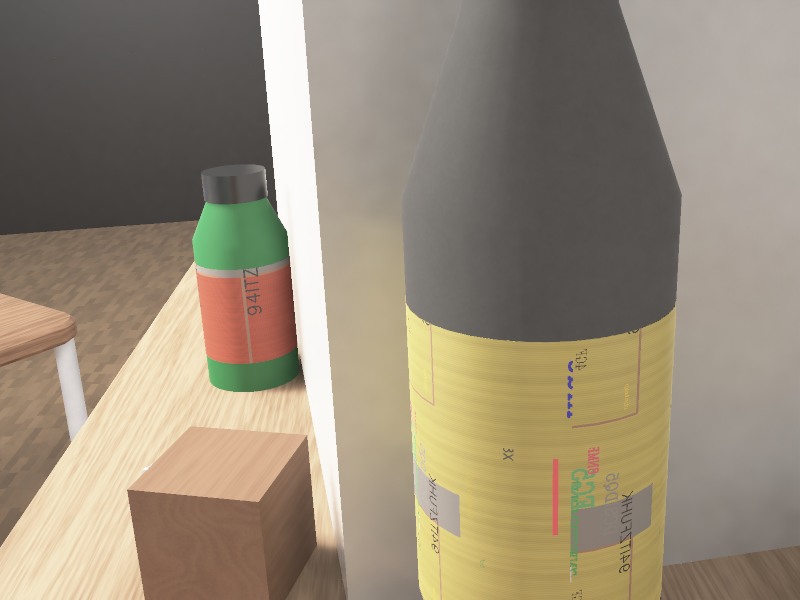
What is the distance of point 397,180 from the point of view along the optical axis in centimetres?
24.3

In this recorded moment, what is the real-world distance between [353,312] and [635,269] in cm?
9.5

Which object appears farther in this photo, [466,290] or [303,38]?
[303,38]

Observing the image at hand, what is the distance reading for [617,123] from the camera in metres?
0.175

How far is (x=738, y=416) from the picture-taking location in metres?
0.285

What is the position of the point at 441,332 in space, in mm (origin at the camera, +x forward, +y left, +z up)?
(189, -9, -7)

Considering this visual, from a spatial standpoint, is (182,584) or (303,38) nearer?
(303,38)

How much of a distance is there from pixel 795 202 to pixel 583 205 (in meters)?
0.124

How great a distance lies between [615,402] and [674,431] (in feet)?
0.352

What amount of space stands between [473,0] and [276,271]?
0.269 meters

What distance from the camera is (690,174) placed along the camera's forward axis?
0.842ft

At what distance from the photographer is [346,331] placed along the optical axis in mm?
254

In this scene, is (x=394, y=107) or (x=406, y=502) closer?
(x=394, y=107)

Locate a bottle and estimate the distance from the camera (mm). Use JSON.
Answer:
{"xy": [244, 283], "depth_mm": 427}

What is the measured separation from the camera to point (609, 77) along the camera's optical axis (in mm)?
174

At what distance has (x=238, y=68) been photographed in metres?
3.648

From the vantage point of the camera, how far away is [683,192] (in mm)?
258

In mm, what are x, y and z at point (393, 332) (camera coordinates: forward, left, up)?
(256, 2, -9)
